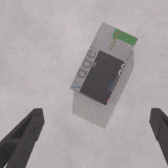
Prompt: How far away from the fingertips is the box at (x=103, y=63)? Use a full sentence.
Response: Right now, the box is 70 millimeters from the gripper tips.

